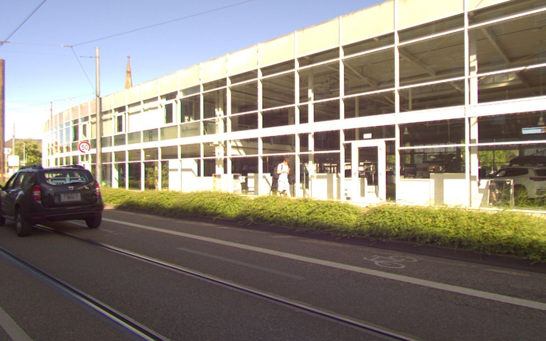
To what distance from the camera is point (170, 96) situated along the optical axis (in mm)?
22743

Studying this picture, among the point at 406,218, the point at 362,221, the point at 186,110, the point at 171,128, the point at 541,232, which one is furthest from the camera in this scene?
the point at 186,110

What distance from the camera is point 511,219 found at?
235 inches

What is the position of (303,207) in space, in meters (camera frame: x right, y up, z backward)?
(0.75, -0.89, -8.89)

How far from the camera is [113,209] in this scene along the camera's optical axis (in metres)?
8.74

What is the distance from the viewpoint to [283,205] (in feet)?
30.4

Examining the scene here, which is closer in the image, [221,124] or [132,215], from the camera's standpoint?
[132,215]

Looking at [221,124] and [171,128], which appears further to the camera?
[171,128]

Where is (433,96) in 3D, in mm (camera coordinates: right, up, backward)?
(11132, 5004, -24694)

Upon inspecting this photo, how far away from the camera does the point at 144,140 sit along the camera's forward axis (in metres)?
23.5

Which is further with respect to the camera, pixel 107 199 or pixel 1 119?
pixel 1 119

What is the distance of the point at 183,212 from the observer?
11800mm

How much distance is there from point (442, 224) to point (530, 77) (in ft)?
60.3

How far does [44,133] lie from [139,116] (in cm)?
2644

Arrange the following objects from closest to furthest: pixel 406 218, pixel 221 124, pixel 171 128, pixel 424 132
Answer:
pixel 406 218
pixel 221 124
pixel 171 128
pixel 424 132

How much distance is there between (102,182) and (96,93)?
2191cm

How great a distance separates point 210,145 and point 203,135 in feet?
3.16

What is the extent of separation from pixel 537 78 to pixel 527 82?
0.60 m

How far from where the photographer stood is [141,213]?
13332mm

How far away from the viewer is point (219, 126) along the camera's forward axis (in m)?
19.9

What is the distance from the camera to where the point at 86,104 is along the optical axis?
29974mm

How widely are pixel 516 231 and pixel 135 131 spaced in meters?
23.3

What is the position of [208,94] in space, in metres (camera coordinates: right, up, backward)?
(-3.63, 4.20, -20.35)
